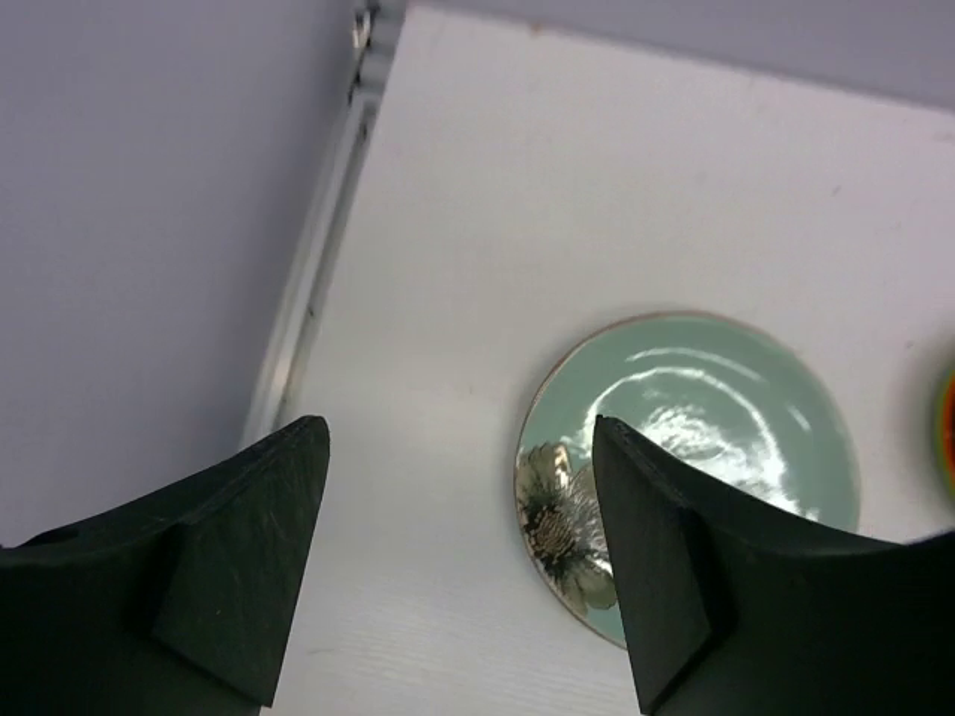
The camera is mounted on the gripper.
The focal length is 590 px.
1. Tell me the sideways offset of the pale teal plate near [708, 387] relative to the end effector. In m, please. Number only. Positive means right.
0.146
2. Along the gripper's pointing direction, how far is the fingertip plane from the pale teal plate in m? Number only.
0.135
